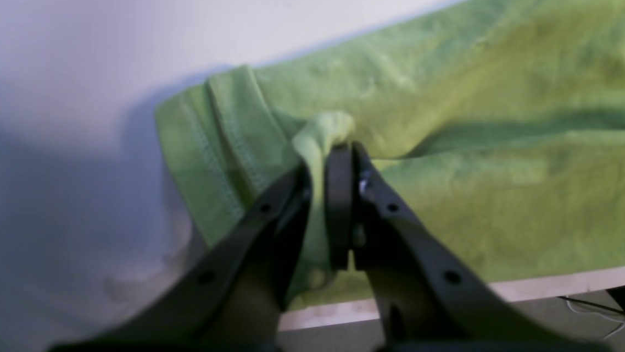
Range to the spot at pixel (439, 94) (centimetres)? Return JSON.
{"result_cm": 13}
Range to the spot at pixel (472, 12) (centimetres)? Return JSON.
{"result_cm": 12}
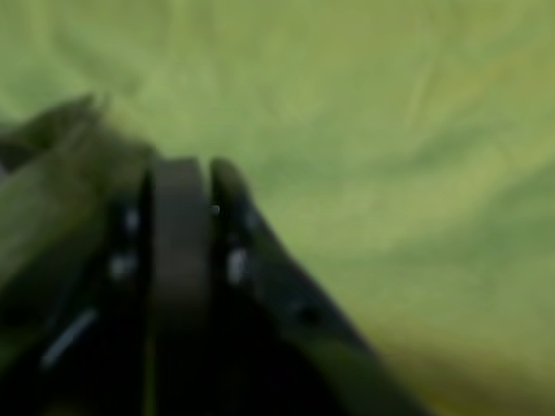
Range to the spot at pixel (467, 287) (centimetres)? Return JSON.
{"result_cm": 23}
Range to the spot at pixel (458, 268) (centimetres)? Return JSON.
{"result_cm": 23}
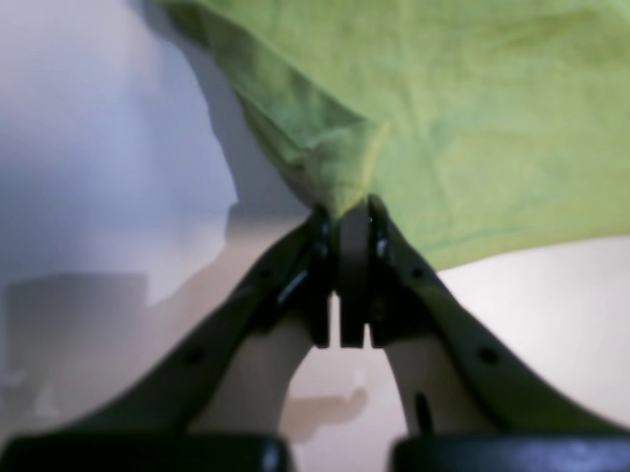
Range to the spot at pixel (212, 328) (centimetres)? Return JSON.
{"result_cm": 7}
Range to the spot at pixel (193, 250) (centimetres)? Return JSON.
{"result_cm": 15}
